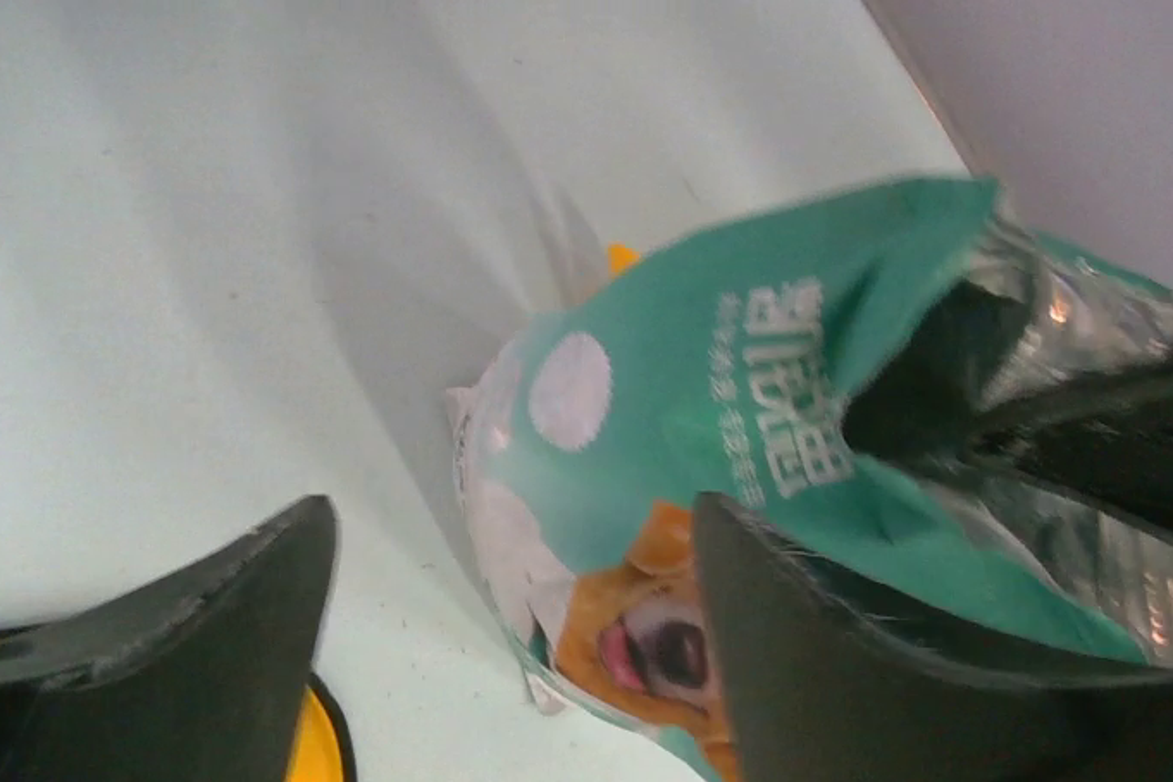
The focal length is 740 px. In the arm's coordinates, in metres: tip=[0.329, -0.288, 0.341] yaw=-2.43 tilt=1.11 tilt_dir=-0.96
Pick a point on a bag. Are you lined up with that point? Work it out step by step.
Bag: pixel (887, 297)
Going straight down, the gripper lands at: (412, 565)
Error right in the picture ≈ 0.076 m
Error up in the picture ≈ 0.042 m
Picture right, in the arm's axes = (cos(yaw), sin(yaw)) = (cos(-2.43), sin(-2.43)) = (-0.757, -0.653)
Picture up, in the arm's axes = (-sin(yaw), cos(yaw)) = (0.653, -0.757)
Move = error right × picture right + error up × picture up = 0.076 × (-0.757, -0.653) + 0.042 × (0.653, -0.757) = (-0.030, -0.081) m
Target = tip + move = (0.329, -0.288) + (-0.030, -0.081) = (0.299, -0.369) m
Distance to move = √((-0.030)² + (-0.081)²) = 0.086 m
Lined up (within 0.02 m)? 0.086 ≥ 0.02, so no
